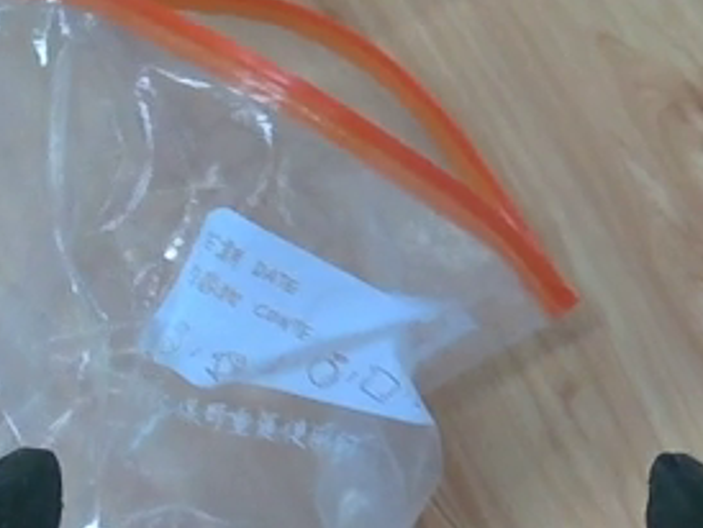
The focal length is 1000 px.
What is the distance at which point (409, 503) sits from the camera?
0.312m

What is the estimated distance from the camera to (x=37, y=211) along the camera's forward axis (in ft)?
0.954

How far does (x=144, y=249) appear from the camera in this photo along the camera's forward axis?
0.285 m

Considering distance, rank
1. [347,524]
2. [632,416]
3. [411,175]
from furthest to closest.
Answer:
[632,416] > [347,524] > [411,175]

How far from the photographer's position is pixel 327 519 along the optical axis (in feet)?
1.002

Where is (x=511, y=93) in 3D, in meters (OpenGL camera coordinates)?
(0.065, 0.068, -0.409)

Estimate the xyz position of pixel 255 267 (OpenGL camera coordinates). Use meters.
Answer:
(-0.026, -0.002, -0.281)

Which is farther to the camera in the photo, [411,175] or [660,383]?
[660,383]

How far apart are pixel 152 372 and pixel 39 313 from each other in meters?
0.037

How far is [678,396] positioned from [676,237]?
6.5cm

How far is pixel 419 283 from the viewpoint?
292mm

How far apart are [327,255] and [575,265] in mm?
153

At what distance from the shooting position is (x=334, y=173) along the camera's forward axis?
27.8 cm

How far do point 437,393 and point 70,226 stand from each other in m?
0.162

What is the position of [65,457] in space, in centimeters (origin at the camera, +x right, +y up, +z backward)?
(-8.4, -5.7, -29.3)

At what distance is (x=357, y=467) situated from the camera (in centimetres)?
30.5

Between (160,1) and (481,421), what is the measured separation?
0.646ft

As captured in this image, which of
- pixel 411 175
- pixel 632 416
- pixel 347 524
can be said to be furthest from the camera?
pixel 632 416

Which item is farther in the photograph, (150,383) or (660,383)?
(660,383)

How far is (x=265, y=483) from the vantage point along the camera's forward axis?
0.986ft

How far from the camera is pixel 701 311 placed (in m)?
0.401

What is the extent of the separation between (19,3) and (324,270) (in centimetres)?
11.5

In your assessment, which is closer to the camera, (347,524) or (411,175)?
(411,175)
